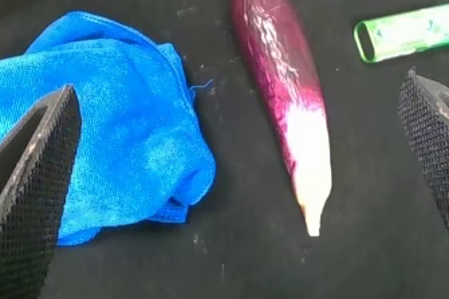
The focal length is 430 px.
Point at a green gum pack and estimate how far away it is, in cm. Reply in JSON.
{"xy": [393, 36], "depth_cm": 31.9}
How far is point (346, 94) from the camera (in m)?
0.316
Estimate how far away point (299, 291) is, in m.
0.276
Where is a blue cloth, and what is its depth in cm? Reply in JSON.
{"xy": [142, 166], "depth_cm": 23.5}
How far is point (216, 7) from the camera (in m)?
0.316
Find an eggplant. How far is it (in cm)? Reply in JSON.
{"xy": [268, 30], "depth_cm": 27.9}
